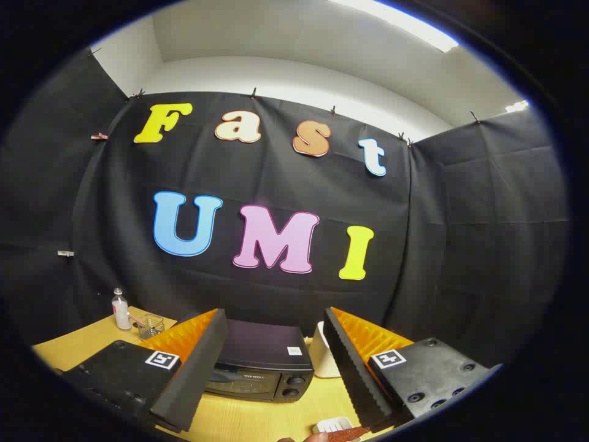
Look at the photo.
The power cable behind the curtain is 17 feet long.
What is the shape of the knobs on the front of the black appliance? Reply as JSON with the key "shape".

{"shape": "round"}

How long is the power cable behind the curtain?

17 feet

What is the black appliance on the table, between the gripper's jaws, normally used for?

Heating food

Any idea how far the toaster oven @ 259,362 is from the surface at 365,268, in millimetres? Leave out the unit.

834

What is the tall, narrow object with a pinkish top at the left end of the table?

A bottle

What's the camera depth reading for the toaster oven @ 259,362, in millimetres? Leave out the unit.

276

